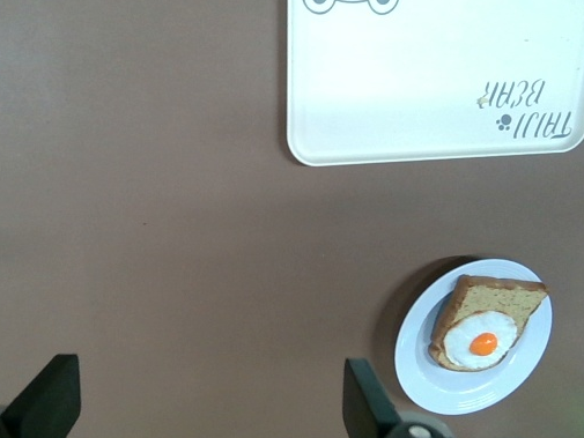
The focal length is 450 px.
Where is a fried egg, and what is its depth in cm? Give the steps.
Pixel: (480, 340)
Edge pixels: (455, 363), (504, 314)
Size in pixels = √((504 - 455)² + (363 - 314)²) = 69 px
Actual size ≈ 8.6 cm
Depth = focal length × actual size / size in pixels = 450 × 8.6 / 69 = 56.1 cm
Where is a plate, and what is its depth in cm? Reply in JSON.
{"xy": [443, 392], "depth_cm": 58.3}
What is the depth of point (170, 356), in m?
0.53
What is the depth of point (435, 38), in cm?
48.3
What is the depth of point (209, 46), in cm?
44.5
